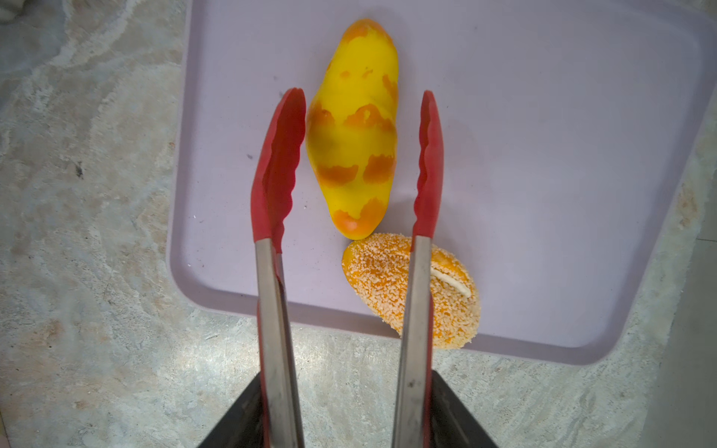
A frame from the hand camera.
### Going by the photo, to move the sesame-speckled oval bun at pixel [376, 257] to where the lilac tray at pixel [571, 87] is, would you go right or left? Return JSON.
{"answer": "right"}

### The lilac tray at pixel [571, 87] remains still. In the picture, must the sesame-speckled oval bun at pixel [376, 257] travel down or up to get to it? Return JSON.
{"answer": "up"}

